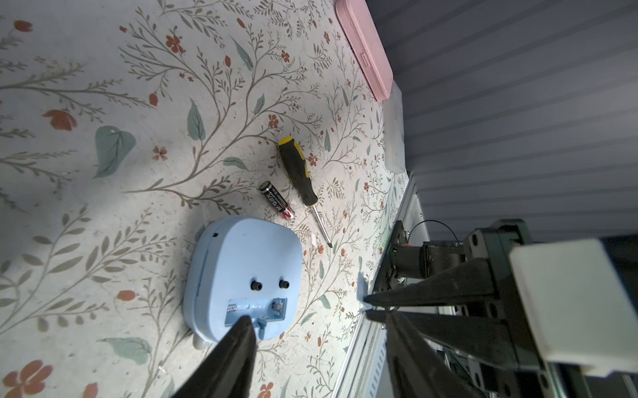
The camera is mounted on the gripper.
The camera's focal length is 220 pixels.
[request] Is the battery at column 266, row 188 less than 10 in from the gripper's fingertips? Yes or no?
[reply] Yes
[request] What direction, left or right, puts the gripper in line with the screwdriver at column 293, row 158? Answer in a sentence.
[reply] To center on the screwdriver at column 293, row 158, the arm must translate left.
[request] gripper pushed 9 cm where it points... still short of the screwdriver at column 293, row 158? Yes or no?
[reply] Yes
